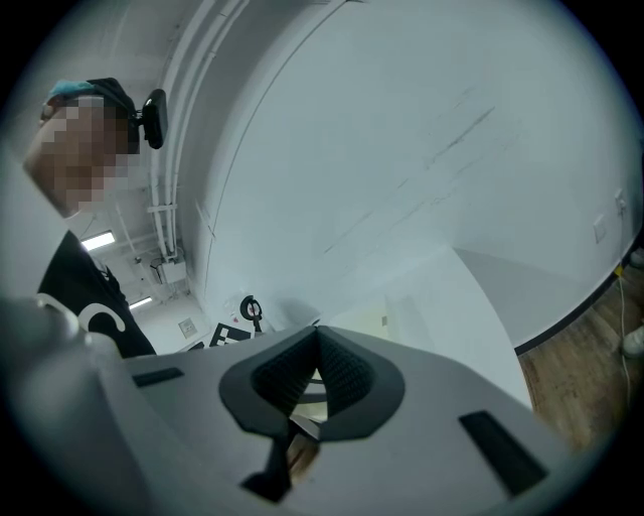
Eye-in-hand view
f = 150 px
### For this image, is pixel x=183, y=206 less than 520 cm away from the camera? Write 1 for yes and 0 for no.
1

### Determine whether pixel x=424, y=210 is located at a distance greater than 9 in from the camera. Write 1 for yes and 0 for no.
1

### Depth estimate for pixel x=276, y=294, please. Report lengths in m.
Its depth is about 1.226 m.

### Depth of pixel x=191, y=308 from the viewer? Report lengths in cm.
Pixel x=191, y=308 sits about 401.6 cm away.

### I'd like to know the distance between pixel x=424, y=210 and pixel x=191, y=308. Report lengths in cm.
It comes to 624.6 cm.

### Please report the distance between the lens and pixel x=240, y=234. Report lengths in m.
Somewhere near 1.273 m.

